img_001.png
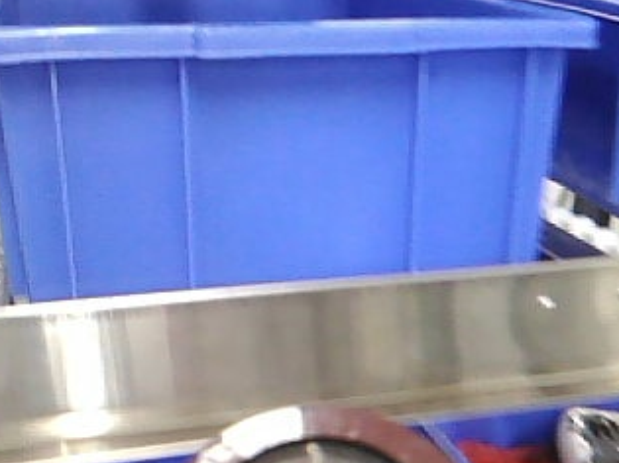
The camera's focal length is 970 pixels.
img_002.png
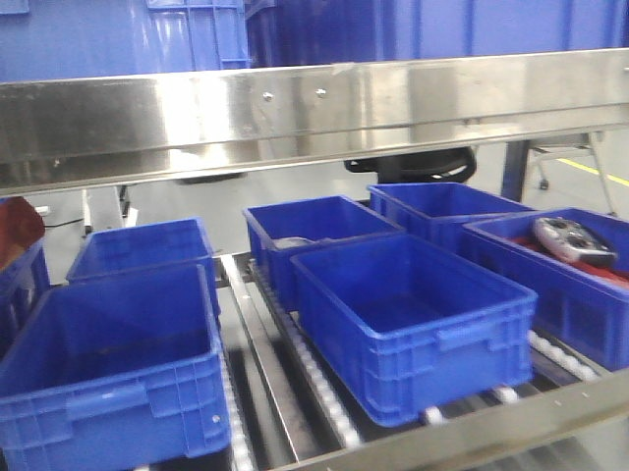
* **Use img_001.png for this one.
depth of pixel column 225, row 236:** 538 mm.
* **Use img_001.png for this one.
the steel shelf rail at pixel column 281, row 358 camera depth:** 599 mm.
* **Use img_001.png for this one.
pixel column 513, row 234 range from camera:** 629 mm.
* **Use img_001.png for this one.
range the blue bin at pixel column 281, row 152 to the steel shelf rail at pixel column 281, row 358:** 129 mm.
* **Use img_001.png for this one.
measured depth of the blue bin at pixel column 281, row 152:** 568 mm.
